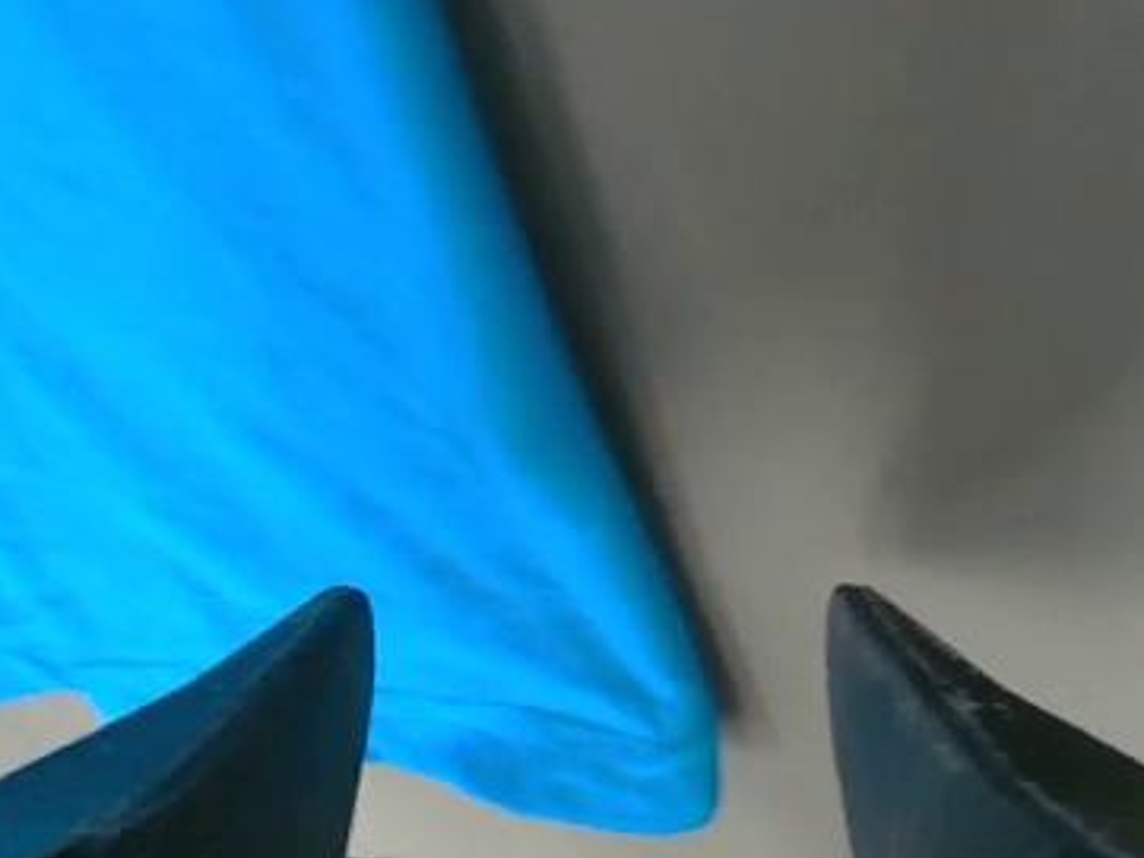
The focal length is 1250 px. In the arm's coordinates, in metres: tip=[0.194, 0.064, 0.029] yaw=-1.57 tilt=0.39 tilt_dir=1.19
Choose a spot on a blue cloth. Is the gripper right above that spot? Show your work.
Blue cloth: at (80, 308)
Where the gripper would land: (651, 499)
Gap right in the image ≈ -0.081 m
Gap up in the image ≈ 0.013 m
Image right, in the arm's axes = (cos(yaw), sin(yaw)) = (cos(-1.57), sin(-1.57)) = (0.001, -1.000)
Image up, in the arm's axes = (-sin(yaw), cos(yaw)) = (1.000, 0.001)
Move = gap right * image right + gap up * image up = -0.081 * (0.001, -1.000) + 0.013 * (1.000, 0.001) = (0.013, 0.081) m
Goal = tip + move = (0.194, 0.064) + (0.013, 0.081) = (0.207, 0.145) m
Length of the move = sqrt(0.013^2 + 0.081^2) = 0.082 m
Lined up (within 0.02 m)? 0.082 >= 0.02, so no
